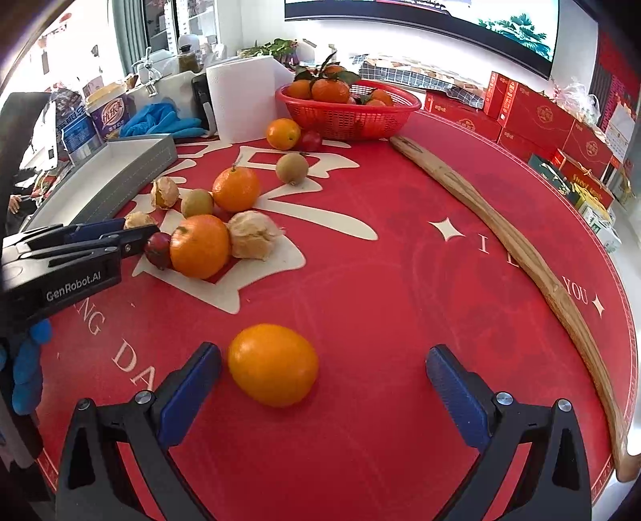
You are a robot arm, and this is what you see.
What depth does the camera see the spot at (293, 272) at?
Approx. 5.5 in.
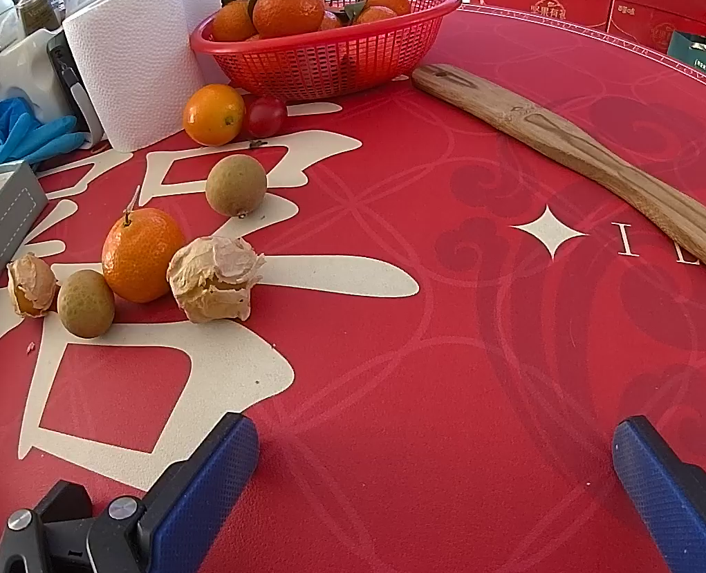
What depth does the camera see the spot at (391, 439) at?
Approx. 4.4 in.
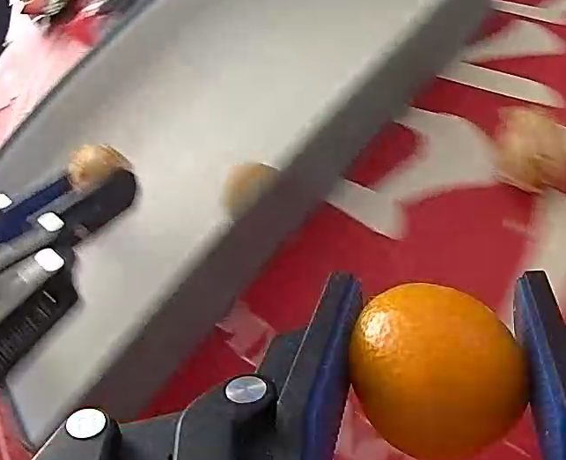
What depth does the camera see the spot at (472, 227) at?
Approx. 7.2 in.
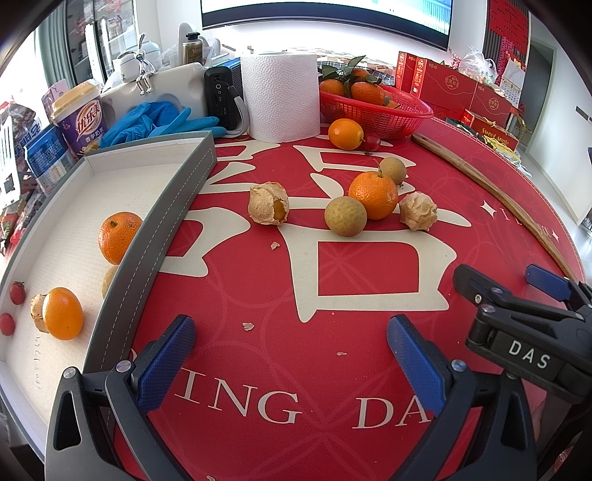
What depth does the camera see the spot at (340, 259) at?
Approx. 5.3 in.
